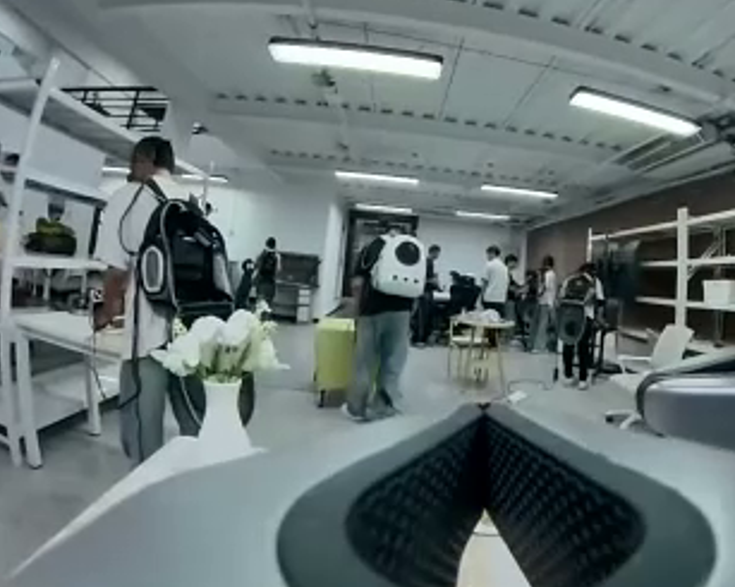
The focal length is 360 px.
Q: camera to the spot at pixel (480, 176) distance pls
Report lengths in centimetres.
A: Close to 431.0cm.
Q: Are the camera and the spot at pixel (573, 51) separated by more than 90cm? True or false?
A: True
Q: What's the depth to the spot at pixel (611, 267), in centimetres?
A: 340.2cm, roughly.
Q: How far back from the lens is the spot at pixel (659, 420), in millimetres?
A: 120mm.
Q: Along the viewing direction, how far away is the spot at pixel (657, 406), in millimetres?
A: I'd estimate 119mm.
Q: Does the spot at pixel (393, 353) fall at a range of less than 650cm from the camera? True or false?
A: True
